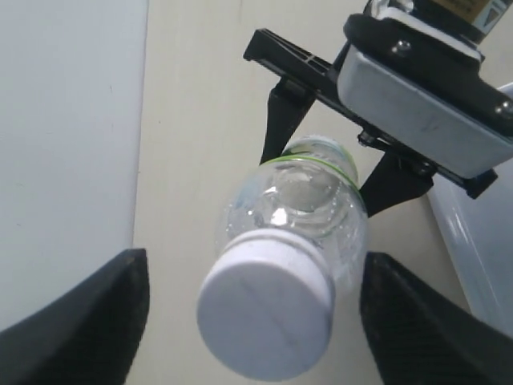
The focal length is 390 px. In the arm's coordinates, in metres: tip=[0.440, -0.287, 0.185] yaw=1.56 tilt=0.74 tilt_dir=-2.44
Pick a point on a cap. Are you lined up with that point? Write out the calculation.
Cap: pixel (264, 317)
Spot straight below the gripper: (260, 280)
Error right in the picture ≈ 0.010 m
Error up in the picture ≈ -0.008 m
Picture right, in the arm's axes = (cos(yaw), sin(yaw)) = (cos(1.56), sin(1.56)) = (0.011, 1.000)
Picture up, in the arm's axes = (-sin(yaw), cos(yaw)) = (-1.000, 0.011)
Move = error right × picture right + error up × picture up = 0.010 × (0.011, 1.000) + (-0.008) × (-1.000, 0.011) = (0.008, 0.010) m
Goal = tip + move = (0.440, -0.287) + (0.008, 0.010) = (0.448, -0.277) m
Length of the move = √(0.008² + 0.010²) = 0.013 m
Lined up (within 0.02 m)? 0.013 < 0.02, so yes
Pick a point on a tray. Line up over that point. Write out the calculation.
Tray: pixel (481, 241)
Spot straight below the gripper: (260, 280)
Error right in the picture ≈ 0.054 m
Error up in the picture ≈ 0.015 m
Picture right, in the arm's axes = (cos(yaw), sin(yaw)) = (cos(1.56), sin(1.56)) = (0.011, 1.000)
Picture up, in the arm's axes = (-sin(yaw), cos(yaw)) = (-1.000, 0.011)
Move = error right × picture right + error up × picture up = 0.054 × (0.011, 1.000) + 0.015 × (-1.000, 0.011) = (-0.014, 0.054) m
Goal = tip + move = (0.440, -0.287) + (-0.014, 0.054) = (0.426, -0.233) m
Length of the move = √((-0.014)² + 0.054²) = 0.056 m
Lined up before moving (within 0.02 m)? 0.056 ≥ 0.02, so no
